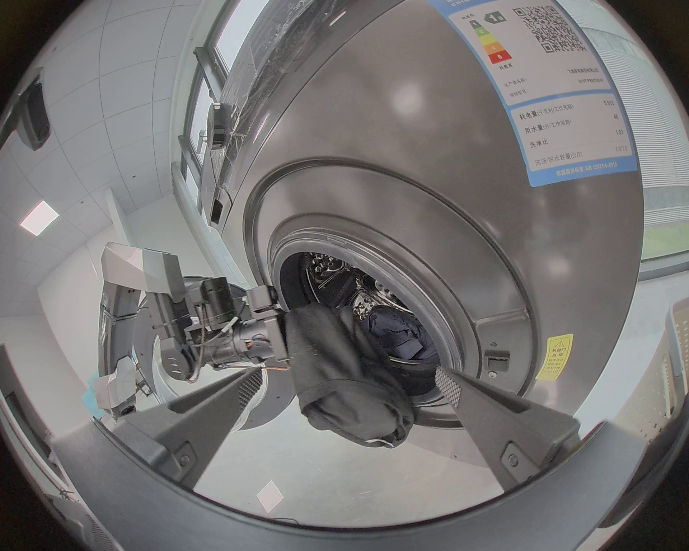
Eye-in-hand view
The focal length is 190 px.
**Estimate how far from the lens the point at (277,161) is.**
~5.8 in.

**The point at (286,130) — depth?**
~4.8 in.

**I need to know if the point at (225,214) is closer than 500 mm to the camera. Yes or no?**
Yes.

